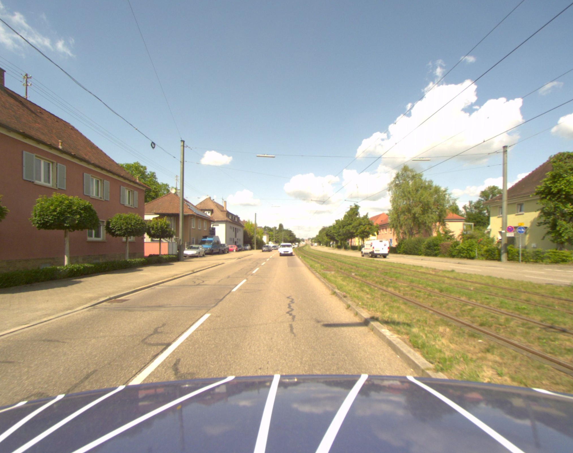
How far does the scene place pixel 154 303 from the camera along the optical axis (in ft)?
24.6

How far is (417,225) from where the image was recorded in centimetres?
5094

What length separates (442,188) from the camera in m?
43.0

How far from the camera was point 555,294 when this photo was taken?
8101 millimetres

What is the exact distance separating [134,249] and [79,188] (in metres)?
7.17

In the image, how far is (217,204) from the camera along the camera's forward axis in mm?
62649

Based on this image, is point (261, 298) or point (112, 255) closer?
point (261, 298)

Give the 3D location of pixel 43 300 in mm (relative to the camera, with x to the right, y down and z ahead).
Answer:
(-7383, 2233, 7406)

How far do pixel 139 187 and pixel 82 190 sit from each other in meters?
6.71

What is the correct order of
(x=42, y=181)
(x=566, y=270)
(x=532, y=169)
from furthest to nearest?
(x=532, y=169) → (x=566, y=270) → (x=42, y=181)

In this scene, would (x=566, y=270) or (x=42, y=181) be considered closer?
(x=42, y=181)

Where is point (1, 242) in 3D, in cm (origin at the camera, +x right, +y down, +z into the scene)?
(-1281, 75, 1112)

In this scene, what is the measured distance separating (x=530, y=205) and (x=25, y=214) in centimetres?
4009

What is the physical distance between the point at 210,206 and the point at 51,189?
1740 inches

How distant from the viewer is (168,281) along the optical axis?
37.5ft

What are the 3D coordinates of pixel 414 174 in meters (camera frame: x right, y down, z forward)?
(21.95, -8.76, 46.36)

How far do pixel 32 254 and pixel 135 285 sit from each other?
7.14m

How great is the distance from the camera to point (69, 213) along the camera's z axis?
11180mm

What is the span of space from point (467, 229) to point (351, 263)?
23.9m

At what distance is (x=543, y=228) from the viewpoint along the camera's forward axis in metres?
25.6

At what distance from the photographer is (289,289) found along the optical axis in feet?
29.3

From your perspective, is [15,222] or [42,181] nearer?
[15,222]

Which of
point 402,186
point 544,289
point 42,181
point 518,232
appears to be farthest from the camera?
point 402,186
